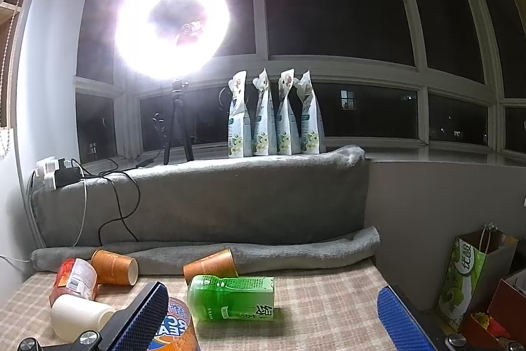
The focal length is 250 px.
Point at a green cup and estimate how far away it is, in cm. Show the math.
Pixel: (232, 298)
Endpoints: (231, 276), (231, 320)
Span in pixels = 320 - 276 = 44 px
True span ≈ 6.1 cm
Distance from the camera = focal length · true span / span in pixels = 250 · 6.1 / 44 = 34.7 cm
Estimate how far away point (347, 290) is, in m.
0.390
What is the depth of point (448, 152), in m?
1.223
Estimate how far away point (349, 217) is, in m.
0.503
